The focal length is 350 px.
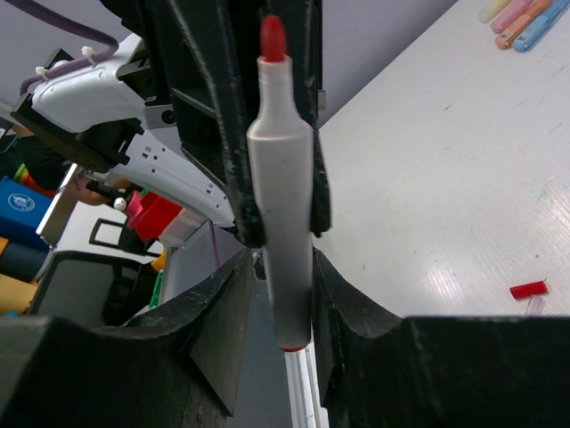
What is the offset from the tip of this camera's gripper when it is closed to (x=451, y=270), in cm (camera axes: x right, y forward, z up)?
(20.0, 27.6, -5.3)

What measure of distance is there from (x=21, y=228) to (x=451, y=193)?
287.8cm

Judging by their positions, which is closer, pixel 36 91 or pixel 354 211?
pixel 36 91

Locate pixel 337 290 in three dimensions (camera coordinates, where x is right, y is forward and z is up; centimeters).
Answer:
(1.3, 9.6, -2.1)

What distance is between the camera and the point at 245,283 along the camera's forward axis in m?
0.130

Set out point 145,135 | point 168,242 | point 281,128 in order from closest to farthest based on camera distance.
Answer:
point 281,128
point 145,135
point 168,242

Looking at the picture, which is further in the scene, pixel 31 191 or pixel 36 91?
pixel 31 191

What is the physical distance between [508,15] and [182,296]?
645 mm

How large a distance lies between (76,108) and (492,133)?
500 millimetres

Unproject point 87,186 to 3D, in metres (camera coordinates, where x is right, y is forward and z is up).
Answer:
(-0.596, 1.014, 0.074)

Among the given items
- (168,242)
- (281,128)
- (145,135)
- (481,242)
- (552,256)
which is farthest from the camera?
(168,242)

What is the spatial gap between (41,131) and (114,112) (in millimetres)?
113

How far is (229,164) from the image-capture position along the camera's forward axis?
8.7 cm

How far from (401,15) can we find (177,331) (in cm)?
77.8

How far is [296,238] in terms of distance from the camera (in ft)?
0.285

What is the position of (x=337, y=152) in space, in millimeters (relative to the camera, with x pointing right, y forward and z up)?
(93, 710, 122)

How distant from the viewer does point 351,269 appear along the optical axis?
0.544 meters

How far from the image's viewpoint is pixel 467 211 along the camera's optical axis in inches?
17.45

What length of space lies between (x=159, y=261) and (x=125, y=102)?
1.127m

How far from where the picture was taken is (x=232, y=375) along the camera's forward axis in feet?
0.345

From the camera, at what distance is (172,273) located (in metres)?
1.046

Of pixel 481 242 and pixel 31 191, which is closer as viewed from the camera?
pixel 481 242

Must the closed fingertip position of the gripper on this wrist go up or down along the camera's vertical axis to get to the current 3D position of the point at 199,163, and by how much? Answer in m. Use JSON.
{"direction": "up", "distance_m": 0.037}

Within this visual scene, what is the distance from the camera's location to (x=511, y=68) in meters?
0.490

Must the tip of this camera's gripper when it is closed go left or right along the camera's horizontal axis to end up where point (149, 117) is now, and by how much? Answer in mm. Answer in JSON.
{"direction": "left", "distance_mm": 56}

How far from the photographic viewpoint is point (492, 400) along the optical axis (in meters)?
0.029

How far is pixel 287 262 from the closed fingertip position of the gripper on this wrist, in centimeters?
5.7
